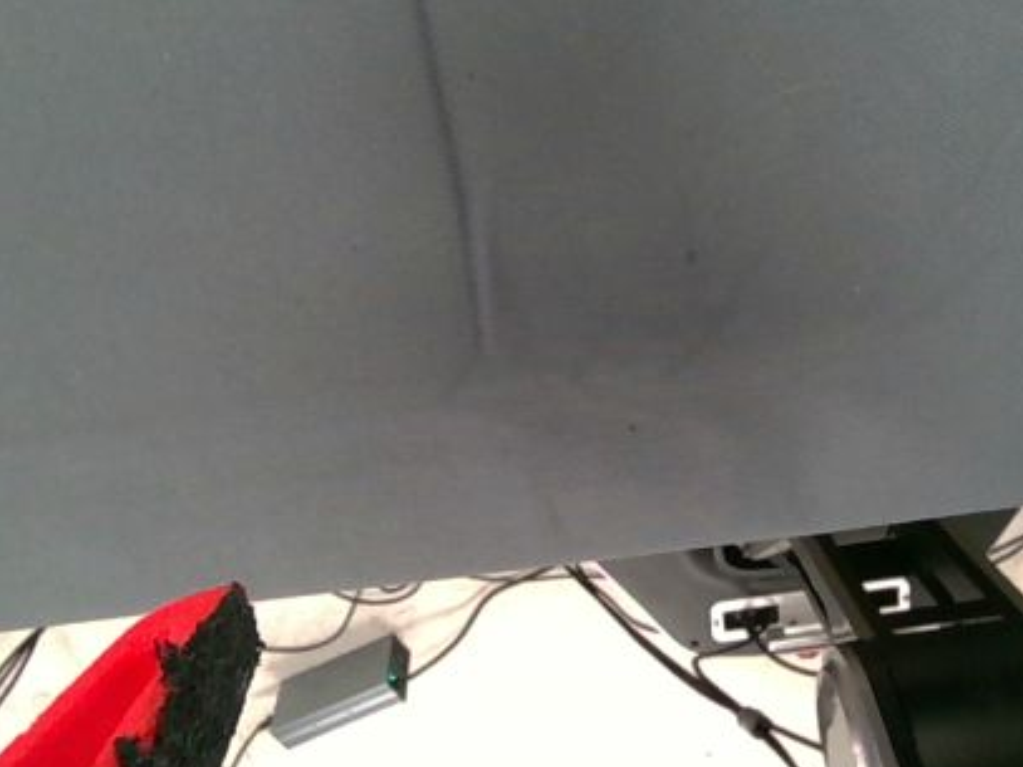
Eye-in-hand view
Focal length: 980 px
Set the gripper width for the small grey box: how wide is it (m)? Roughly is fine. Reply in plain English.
Maybe 0.1 m.
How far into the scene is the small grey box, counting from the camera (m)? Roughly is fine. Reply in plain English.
Close to 1.4 m.
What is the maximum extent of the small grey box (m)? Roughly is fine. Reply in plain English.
It's about 0.2 m long.
